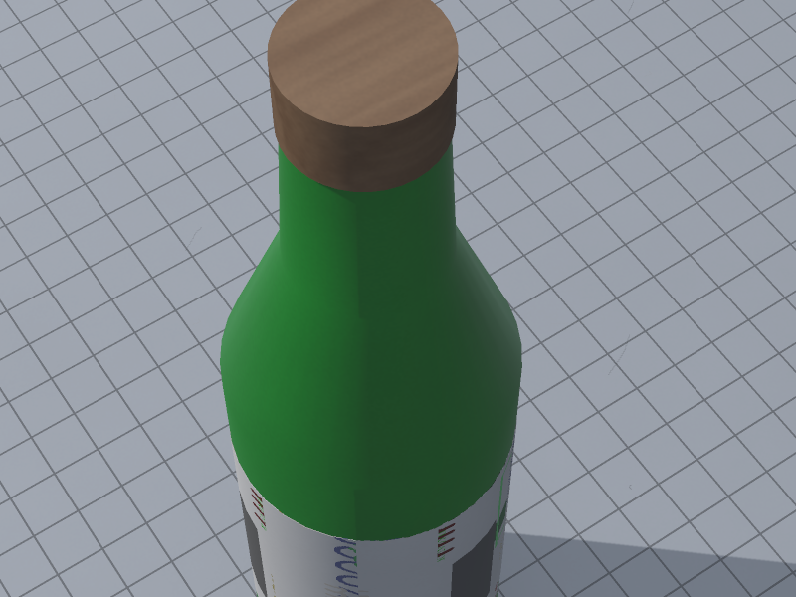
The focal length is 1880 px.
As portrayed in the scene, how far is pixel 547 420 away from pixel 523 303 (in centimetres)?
3.8

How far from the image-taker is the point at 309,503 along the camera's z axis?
0.369 m

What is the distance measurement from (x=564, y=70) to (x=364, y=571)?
0.244m

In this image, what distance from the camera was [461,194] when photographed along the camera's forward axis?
22.18 inches

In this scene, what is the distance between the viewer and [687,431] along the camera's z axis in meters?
0.520

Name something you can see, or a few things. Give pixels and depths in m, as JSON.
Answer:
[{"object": "bottle", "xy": [370, 326], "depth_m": 0.333}]

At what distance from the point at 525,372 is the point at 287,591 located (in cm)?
13.7

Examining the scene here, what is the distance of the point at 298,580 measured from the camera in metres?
0.405

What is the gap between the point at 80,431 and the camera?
521 mm

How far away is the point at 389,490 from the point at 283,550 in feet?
0.156

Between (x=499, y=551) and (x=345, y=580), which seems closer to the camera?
(x=345, y=580)

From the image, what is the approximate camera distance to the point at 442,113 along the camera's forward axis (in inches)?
11.61

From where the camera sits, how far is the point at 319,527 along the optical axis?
37.6 centimetres

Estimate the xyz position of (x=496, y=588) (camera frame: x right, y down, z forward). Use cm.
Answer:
(2.3, 6.9, 44.7)

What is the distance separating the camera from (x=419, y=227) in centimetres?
31.5

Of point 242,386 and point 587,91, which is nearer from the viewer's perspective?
point 242,386

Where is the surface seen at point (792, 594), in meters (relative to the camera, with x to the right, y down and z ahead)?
(0.104, 0.078, 0.494)

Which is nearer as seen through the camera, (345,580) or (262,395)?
(262,395)
